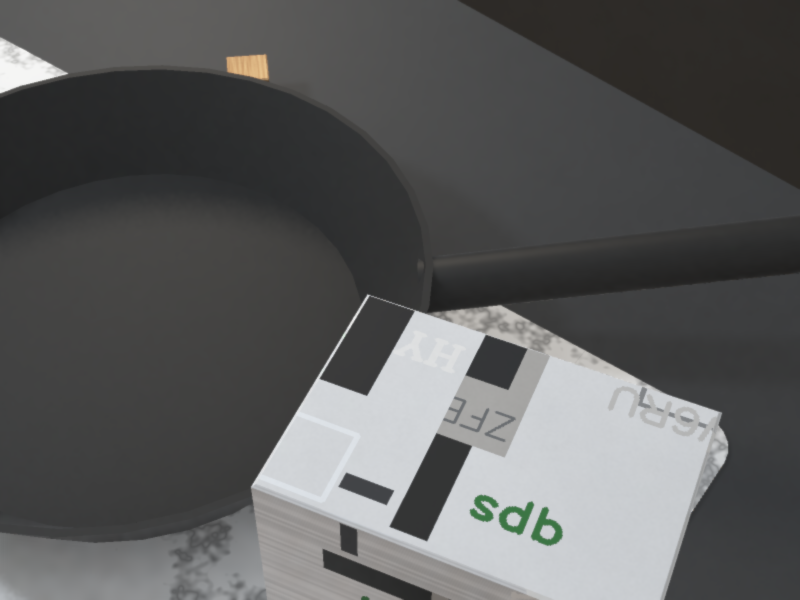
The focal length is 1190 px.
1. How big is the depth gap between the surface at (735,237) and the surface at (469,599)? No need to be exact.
~187 millimeters
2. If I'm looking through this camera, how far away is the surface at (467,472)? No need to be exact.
~259 millimeters
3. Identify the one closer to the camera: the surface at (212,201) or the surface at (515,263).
the surface at (515,263)
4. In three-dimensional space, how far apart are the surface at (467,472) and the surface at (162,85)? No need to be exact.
~329 millimeters
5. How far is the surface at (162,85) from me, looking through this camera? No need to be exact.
~534 millimeters
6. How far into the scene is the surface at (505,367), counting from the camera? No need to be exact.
~279 millimeters
